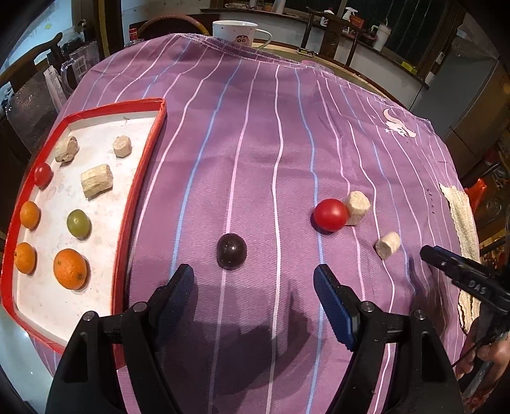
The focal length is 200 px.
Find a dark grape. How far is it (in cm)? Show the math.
Position in the image: (231, 251)
Edge pixels: (216, 252), (247, 252)
Size in the image = 247 - 216 = 31 px
Physical size ≈ 2.4 cm
Depth = focal length * physical size / size in the image = 200 * 2.4 / 31 = 15.5 cm
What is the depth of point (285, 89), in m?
0.299
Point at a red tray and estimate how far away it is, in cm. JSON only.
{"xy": [140, 178], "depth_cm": 15.6}
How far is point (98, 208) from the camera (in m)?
0.155
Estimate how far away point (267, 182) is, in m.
0.198
